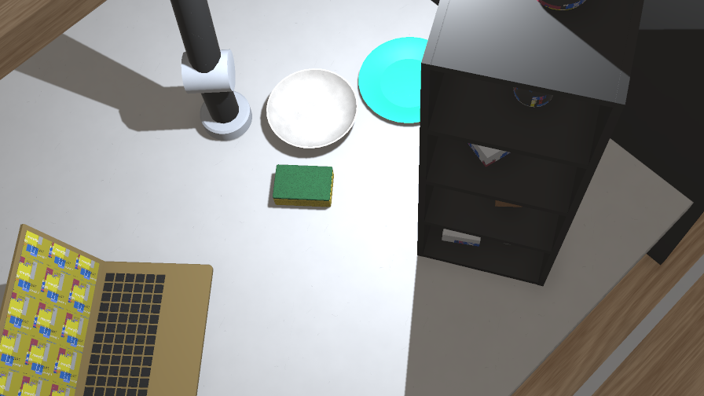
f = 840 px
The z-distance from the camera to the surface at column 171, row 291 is 1.52m.
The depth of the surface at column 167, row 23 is 1.79m.
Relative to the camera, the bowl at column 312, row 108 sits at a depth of 1.67m.
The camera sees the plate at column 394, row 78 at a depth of 1.69m.
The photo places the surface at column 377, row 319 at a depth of 1.49m.
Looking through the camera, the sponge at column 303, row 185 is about 1.57m away.
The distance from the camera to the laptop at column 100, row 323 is 1.50m.
